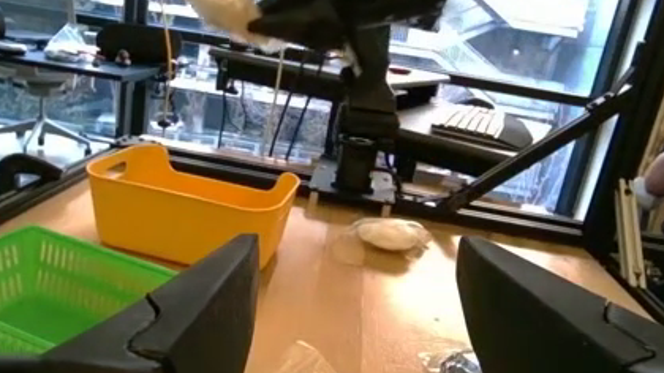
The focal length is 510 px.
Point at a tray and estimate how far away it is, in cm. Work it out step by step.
Location: (195, 201)
Edges: (91, 187), (284, 230)
Size in the image = √((284 − 91)² + (230 − 187)²) = 198 px
Real size ≈ 19.2 cm
Distance = focal length × real size ÷ size in the image = 510 × 19.2 ÷ 198 = 49.5 cm
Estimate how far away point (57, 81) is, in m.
2.946
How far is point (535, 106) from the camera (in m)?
2.973
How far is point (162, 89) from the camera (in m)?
2.431
